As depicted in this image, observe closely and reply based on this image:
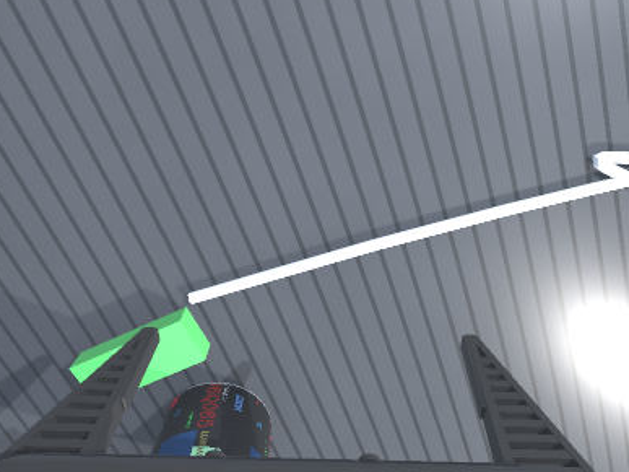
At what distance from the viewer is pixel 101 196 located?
268 millimetres

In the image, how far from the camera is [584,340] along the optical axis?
30.2 centimetres

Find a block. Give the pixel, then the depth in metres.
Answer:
(169, 355), 0.281 metres

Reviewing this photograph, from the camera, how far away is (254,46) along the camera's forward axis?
245 mm

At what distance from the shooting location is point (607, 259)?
0.28 metres

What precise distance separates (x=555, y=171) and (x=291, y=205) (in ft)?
0.47

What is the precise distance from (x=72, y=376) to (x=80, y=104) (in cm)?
15.9

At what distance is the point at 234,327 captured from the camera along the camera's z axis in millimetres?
294

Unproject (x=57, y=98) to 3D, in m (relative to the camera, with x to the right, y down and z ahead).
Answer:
(-0.122, -0.065, 0.252)

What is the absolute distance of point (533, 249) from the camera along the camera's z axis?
281 millimetres

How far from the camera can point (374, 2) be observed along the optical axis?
0.24m

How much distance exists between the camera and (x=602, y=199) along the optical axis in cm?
27.2

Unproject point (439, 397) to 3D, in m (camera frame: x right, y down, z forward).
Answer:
(0.082, 0.105, 0.314)

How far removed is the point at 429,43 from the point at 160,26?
5.00 inches
